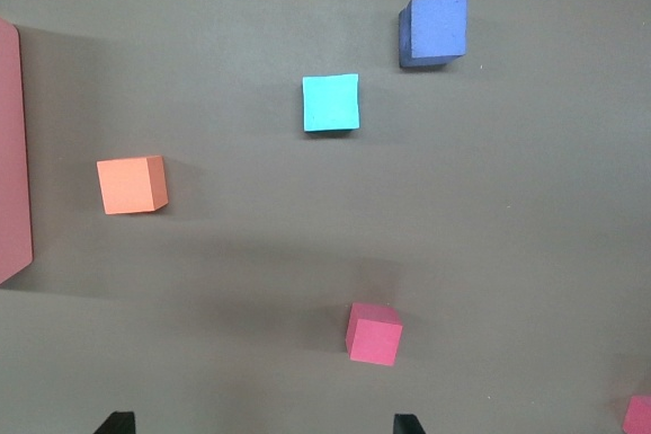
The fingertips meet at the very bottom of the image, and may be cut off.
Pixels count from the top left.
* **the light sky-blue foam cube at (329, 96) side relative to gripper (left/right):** right
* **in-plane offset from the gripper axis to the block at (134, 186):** 177 mm to the left, 116 mm up
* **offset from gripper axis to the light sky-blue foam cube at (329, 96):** 49 mm to the right, 213 mm up
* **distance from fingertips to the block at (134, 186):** 413 mm
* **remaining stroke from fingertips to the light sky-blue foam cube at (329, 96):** 338 mm
